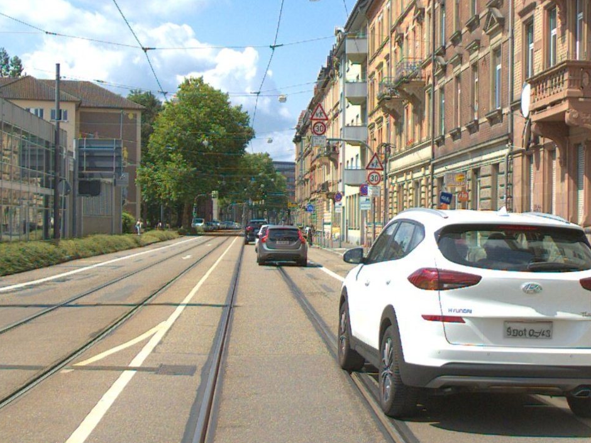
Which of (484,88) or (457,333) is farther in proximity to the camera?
(484,88)

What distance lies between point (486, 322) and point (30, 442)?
3.24 metres

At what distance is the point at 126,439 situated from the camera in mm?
7142

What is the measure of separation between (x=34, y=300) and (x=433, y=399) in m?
13.1

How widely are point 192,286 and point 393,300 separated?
15873 mm

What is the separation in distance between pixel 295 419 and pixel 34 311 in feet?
33.0

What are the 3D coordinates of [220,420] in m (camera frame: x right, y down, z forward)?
(-0.58, 1.46, 7.87)

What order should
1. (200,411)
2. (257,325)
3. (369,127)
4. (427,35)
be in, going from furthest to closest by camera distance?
1. (369,127)
2. (427,35)
3. (257,325)
4. (200,411)

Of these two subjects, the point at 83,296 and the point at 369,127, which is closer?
the point at 83,296

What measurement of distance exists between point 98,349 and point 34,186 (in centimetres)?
4808

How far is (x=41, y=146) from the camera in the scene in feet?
197

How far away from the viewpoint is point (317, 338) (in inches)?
536

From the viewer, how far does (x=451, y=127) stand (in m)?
39.2

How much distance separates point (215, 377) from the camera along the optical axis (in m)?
10.2

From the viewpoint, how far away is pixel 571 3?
976 inches

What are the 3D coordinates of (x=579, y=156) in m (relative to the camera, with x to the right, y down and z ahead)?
(7.01, -1.53, 24.74)

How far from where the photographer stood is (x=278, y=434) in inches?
288

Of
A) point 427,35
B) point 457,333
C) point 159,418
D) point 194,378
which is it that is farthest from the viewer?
point 427,35

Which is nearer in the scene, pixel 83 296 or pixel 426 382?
pixel 426 382

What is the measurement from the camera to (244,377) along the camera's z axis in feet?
33.4

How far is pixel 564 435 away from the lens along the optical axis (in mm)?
7473

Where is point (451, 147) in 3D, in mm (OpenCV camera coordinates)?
(6088, -2736, 39246)

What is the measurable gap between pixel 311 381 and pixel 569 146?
55.0ft
